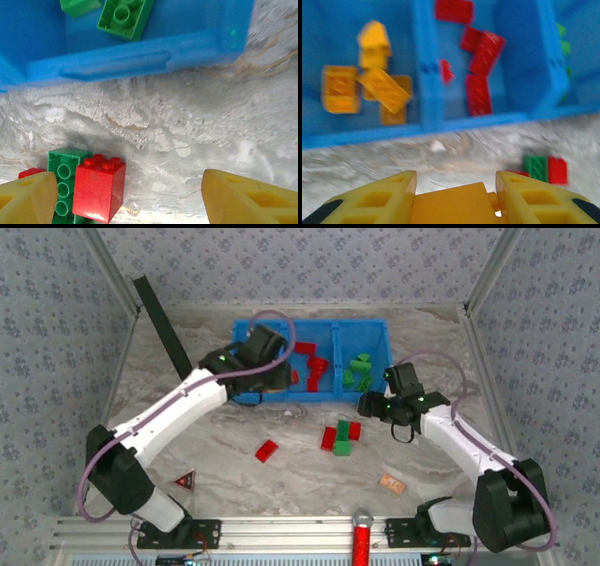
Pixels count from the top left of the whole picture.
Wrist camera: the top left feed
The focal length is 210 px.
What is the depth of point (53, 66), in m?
0.14
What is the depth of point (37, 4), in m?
0.17
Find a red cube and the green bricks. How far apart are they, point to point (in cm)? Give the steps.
Red cube: at (99, 187), depth: about 15.8 cm
Green bricks: at (130, 0), depth: about 15.7 cm
Gap in the image plane: about 14.3 cm
Depth gap = 15.8 - 15.7 = 0.1 cm
Distance = sqrt(gap in the image plane^2 + depth gap^2) = sqrt(14.3^2 + 0.1^2) = 14.3 cm
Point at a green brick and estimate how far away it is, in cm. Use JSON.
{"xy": [64, 187], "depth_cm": 18.1}
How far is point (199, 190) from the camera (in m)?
0.17
